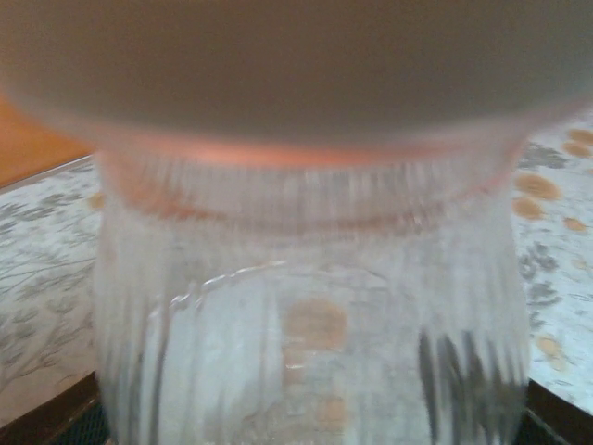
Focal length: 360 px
Input: The surface at <568, 190> from the surface at <561, 244>, distance in centimetres? Roughly is fine. Answer in a sentence.
Output: The distance of the surface at <568, 190> from the surface at <561, 244> is about 9 cm.
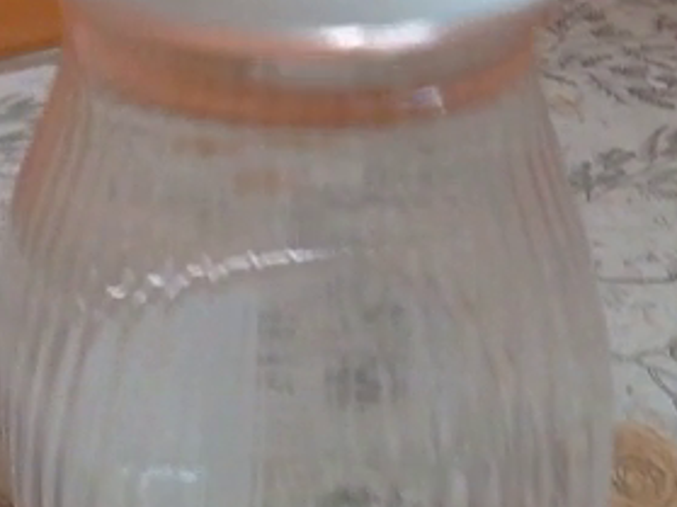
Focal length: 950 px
Input: The surface at <18, 231> from the surface at <581, 202>, distance in centimetres? Roughly is fine. Answer in a sentence.
Output: The distance of the surface at <18, 231> from the surface at <581, 202> is about 19 cm.
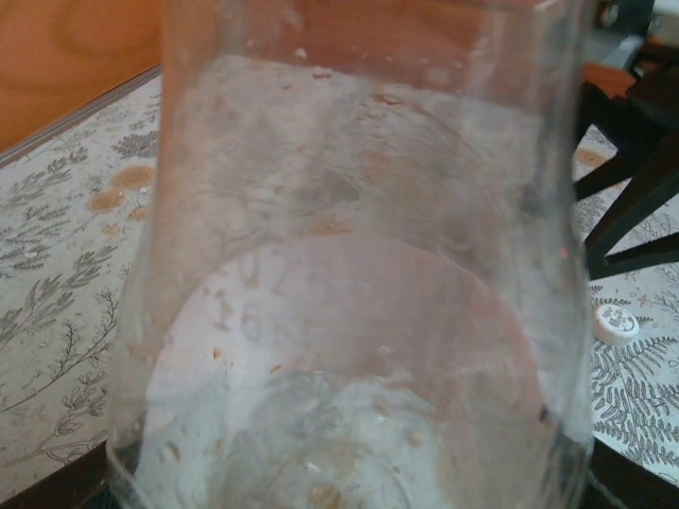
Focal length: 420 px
Input: The surface at <158, 34> from the surface at <39, 419>, distance in centimetres? Roughly is fine. Answer in a sentence.
Output: The distance of the surface at <158, 34> from the surface at <39, 419> is about 57 cm.
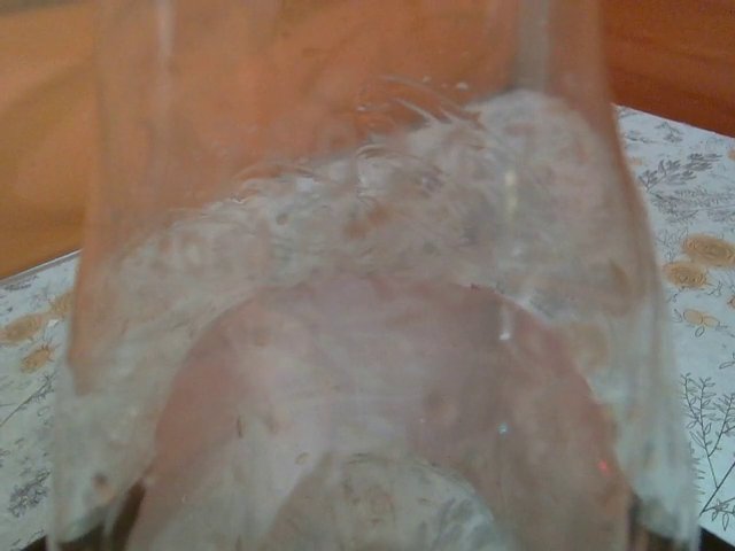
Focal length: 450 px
Input: The surface at <116, 341> from the surface at <36, 517>, distance in centimetres? Roughly is fine. Answer in a sentence.
Output: The distance of the surface at <116, 341> from the surface at <36, 517> is about 10 cm.
